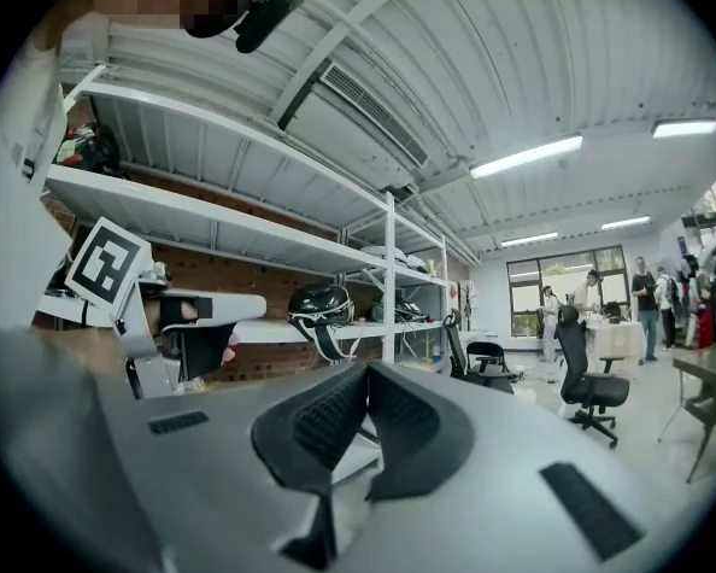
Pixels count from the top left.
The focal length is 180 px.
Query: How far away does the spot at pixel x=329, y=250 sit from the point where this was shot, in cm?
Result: Approx. 86.5 cm.
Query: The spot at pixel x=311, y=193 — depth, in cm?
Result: Approx. 112.8 cm.
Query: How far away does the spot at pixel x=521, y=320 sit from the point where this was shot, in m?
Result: Approx. 3.871 m.
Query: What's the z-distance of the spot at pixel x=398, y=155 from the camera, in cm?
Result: Approx. 153.7 cm.
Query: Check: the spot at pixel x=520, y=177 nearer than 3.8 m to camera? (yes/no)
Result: Yes.
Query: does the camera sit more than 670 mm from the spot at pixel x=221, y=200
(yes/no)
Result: Yes.
